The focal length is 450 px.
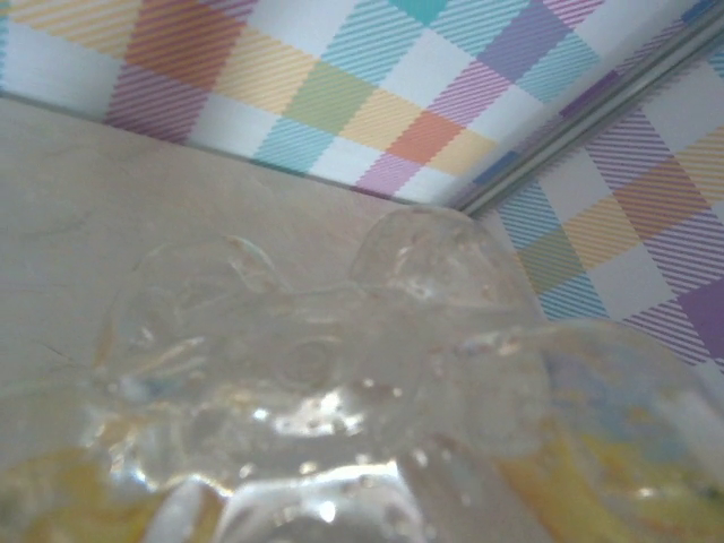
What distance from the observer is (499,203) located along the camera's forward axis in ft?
2.645

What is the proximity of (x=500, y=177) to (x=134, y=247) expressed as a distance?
601mm

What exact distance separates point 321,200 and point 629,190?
452 mm

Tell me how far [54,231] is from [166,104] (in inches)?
7.30

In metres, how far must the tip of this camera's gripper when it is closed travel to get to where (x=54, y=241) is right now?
0.396

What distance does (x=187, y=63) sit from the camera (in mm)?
448

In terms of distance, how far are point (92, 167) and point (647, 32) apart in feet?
2.271

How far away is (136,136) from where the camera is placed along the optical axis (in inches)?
19.29

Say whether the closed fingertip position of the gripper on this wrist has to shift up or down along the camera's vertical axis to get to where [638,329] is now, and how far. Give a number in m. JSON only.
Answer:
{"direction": "down", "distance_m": 0.045}

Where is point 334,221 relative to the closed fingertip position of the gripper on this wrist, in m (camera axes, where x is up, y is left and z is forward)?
(0.108, 0.031, 0.537)

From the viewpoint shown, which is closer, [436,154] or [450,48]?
[450,48]

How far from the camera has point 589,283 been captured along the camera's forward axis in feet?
2.229

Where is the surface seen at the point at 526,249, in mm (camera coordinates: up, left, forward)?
(41, -295, 764)

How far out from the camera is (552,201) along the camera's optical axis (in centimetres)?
73.6

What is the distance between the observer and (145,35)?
412 millimetres

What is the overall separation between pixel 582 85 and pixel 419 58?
0.280 meters

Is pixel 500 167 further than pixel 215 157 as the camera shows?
Yes

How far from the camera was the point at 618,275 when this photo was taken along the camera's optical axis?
2.132 feet

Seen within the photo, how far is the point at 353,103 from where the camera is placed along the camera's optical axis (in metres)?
0.554

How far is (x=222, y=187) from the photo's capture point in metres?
0.531

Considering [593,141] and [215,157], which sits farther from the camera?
[593,141]

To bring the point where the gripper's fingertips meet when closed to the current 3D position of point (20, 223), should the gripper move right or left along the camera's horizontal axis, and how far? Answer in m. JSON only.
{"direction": "left", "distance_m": 0.285}

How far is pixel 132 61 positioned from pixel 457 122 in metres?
0.419

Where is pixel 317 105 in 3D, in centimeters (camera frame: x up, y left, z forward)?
(20.4, 4.7, 54.1)

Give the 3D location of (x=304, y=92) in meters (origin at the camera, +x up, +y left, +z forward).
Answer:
(0.212, 0.059, 0.518)

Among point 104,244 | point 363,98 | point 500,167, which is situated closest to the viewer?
point 104,244

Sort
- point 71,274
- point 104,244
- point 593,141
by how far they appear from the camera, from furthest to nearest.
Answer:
point 593,141 > point 104,244 > point 71,274
